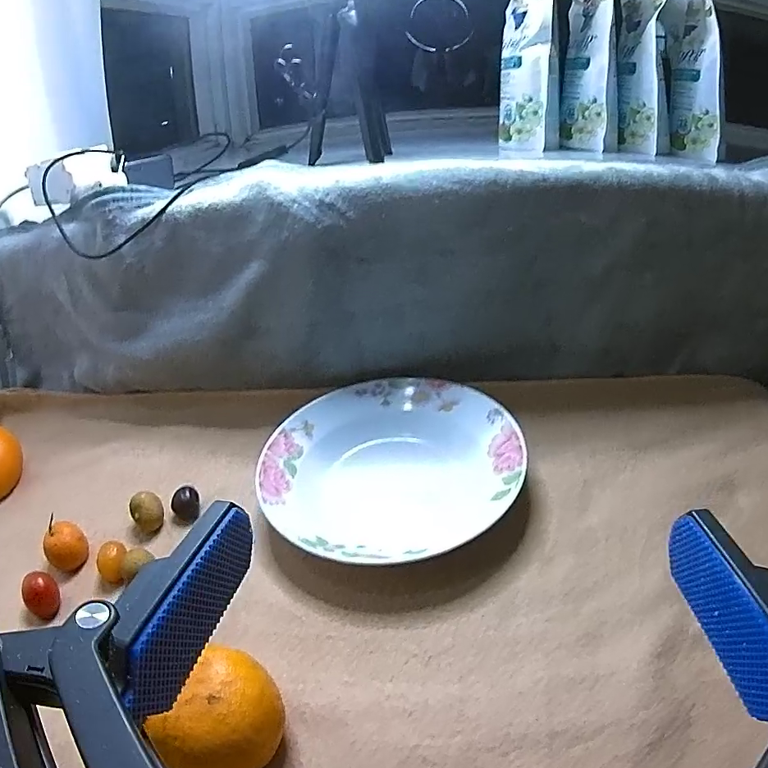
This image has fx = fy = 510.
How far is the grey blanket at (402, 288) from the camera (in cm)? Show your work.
Actual size ≈ 16.4 cm
Edge pixels: (401, 162), (404, 374)
Size in the image = √((404 − 401)² + (374 − 162)²) = 212 px
Distance from the camera = focal length × actual size / size in the image = 510 × 16.4 / 212 = 39.5 cm
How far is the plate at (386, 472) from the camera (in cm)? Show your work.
Actual size ≈ 17.5 cm
Edge pixels: (257, 490), (525, 452)
Size in the image = √((525 − 257)² + (490 − 452)²) = 271 px
Distance from the camera = focal length × actual size / size in the image = 510 × 17.5 / 271 = 32.9 cm
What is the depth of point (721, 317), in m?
0.375
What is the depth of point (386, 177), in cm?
34.3
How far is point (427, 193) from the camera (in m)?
0.339
